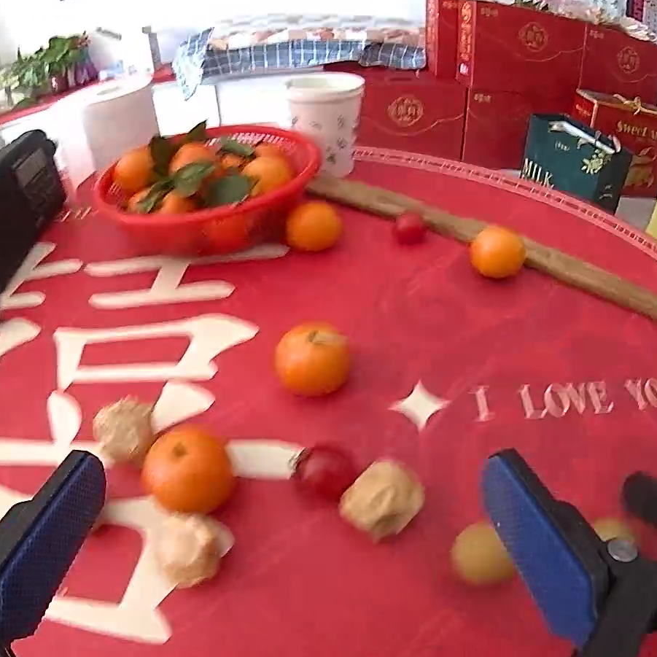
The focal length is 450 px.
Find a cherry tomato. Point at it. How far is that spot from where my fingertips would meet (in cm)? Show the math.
Where the fingertips would meet: at (290, 444), depth ≈ 13.1 cm
Cherry tomato: at (324, 472), depth ≈ 16.5 cm
Forward = object depth - fingertip depth = 16.5 - 13.1 = 3.4 cm
Right of the fingertips ≈ 1.3 cm
Down from the fingertips ≈ 2.1 cm
Distance = √(forward² + right² + down²) = √(3.4² + 1.3² + 2.1²) = 4.2 cm
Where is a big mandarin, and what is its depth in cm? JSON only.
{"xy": [187, 472], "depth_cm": 15.8}
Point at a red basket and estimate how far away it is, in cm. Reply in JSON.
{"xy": [243, 224], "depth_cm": 27.3}
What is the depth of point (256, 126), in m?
0.352
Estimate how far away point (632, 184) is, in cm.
112.5
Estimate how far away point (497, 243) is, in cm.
25.0
